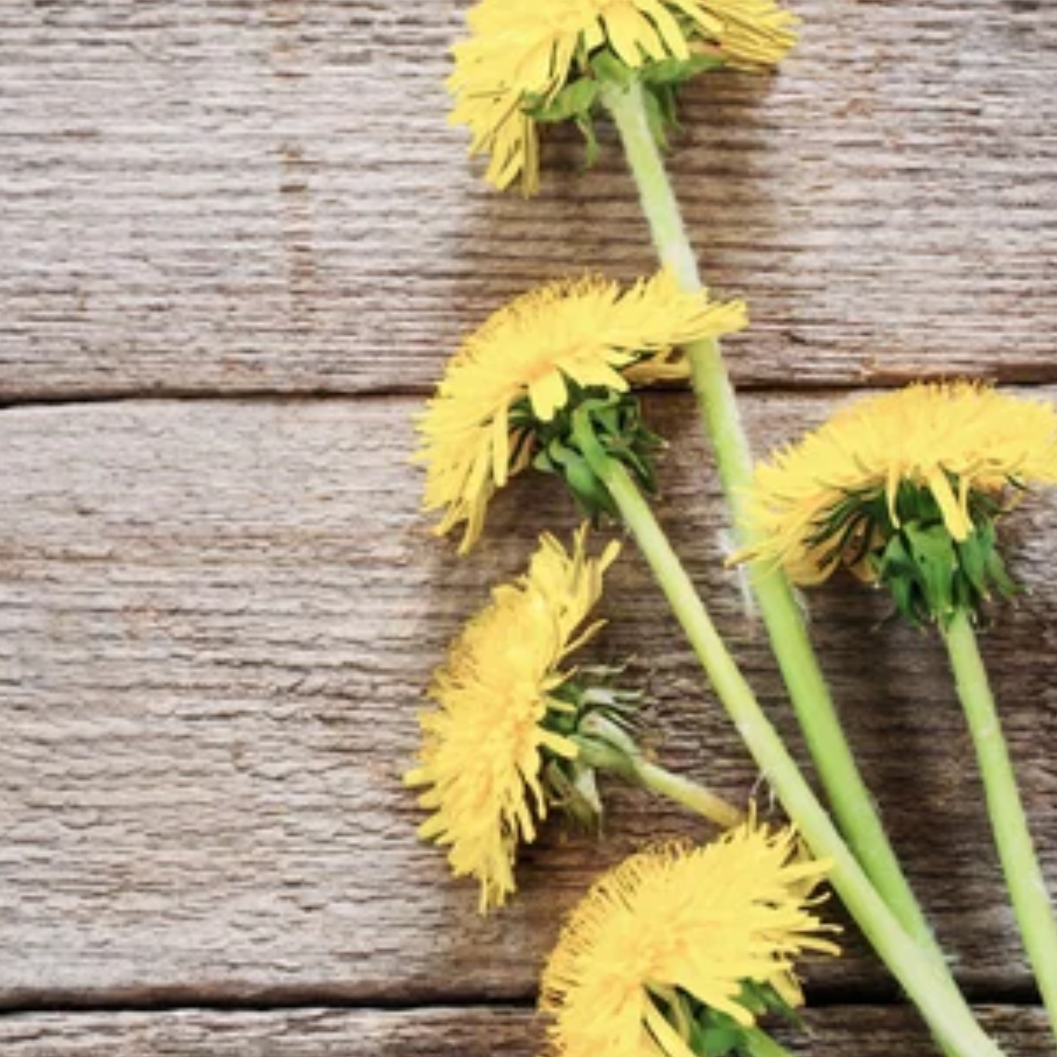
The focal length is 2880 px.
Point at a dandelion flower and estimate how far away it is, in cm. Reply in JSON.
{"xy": [505, 715], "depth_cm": 30.9}
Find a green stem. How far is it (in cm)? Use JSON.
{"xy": [764, 582], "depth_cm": 31.8}
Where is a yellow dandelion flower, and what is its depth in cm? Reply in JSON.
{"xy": [666, 985], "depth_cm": 29.6}
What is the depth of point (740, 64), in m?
0.340
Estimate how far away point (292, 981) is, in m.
0.333
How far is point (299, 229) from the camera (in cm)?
34.2
